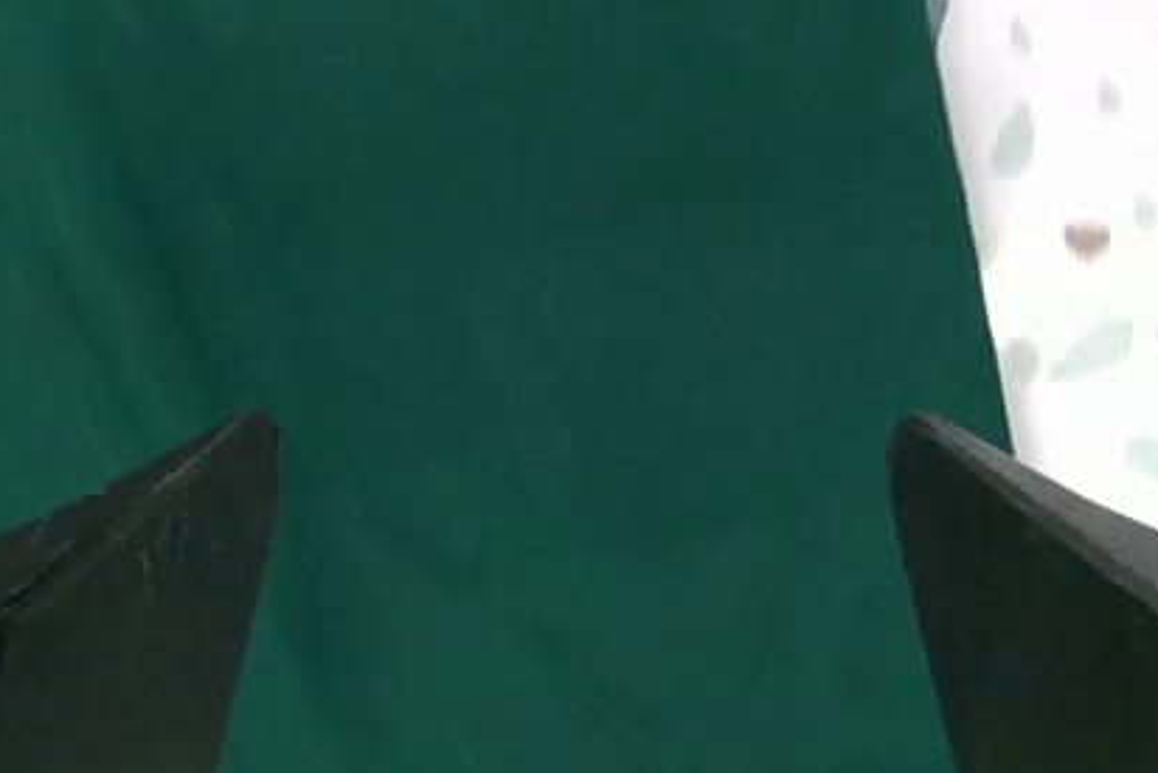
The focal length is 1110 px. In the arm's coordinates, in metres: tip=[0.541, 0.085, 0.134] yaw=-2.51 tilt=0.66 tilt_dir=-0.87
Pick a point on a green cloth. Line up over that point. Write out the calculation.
Green cloth: pixel (397, 52)
Spot straight below the gripper: (612, 278)
Error right in the picture ≈ -0.048 m
Error up in the picture ≈ 0.051 m
Picture right, in the arm's axes = (cos(yaw), sin(yaw)) = (cos(-2.51), sin(-2.51)) = (-0.807, -0.590)
Picture up, in the arm's axes = (-sin(yaw), cos(yaw)) = (0.590, -0.807)
Move = error right × picture right + error up × picture up = -0.048 × (-0.807, -0.590) + 0.051 × (0.590, -0.807) = (0.069, -0.013) m
Goal = tip + move = (0.541, 0.085) + (0.069, -0.013) = (0.610, 0.072) m
Distance to move = √(0.069² + (-0.013)²) = 0.070 m
Lined up before moving (within 0.02 m)? 0.070 ≥ 0.02, so no
